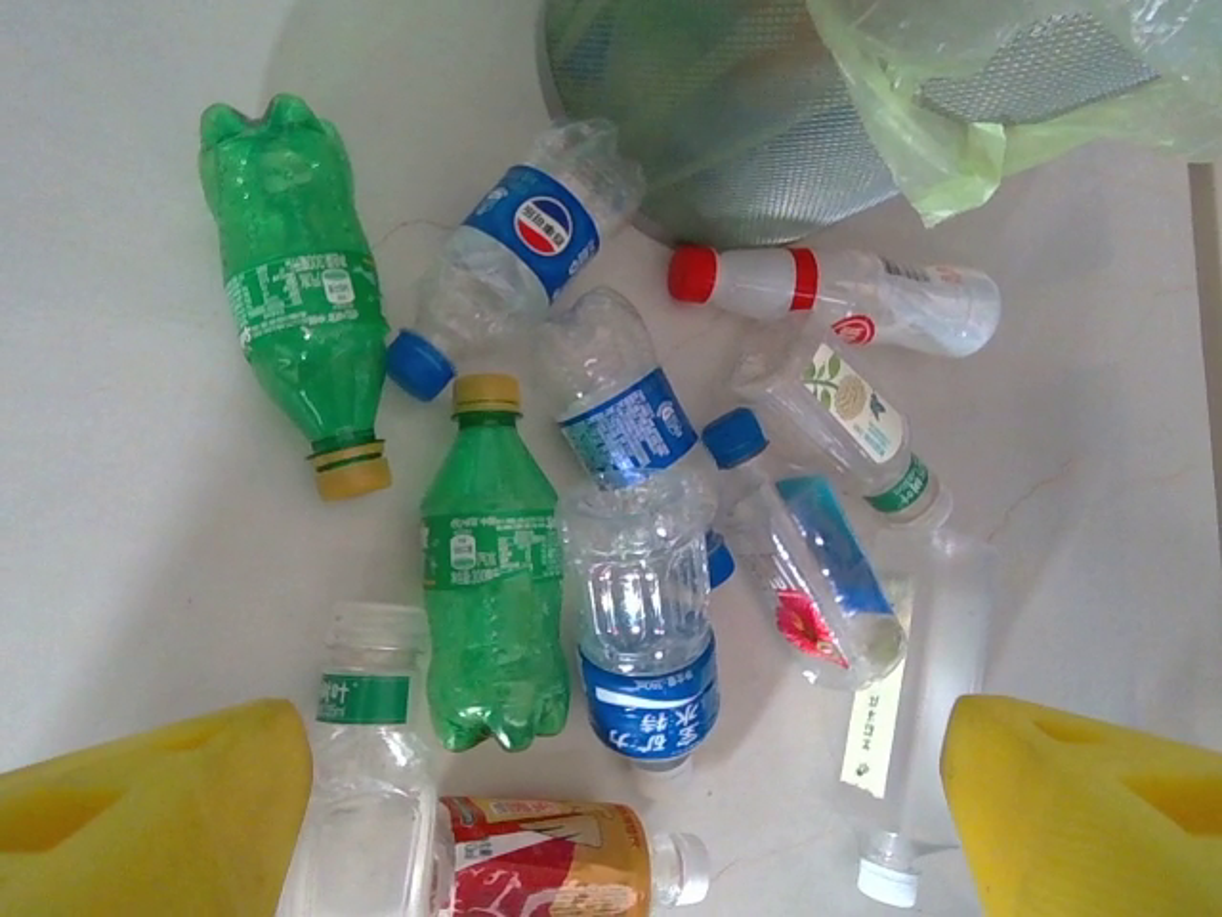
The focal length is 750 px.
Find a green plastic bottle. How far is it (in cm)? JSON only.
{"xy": [273, 170], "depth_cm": 28.8}
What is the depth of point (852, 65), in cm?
25.1
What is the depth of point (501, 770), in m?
0.356
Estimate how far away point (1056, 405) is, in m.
0.569
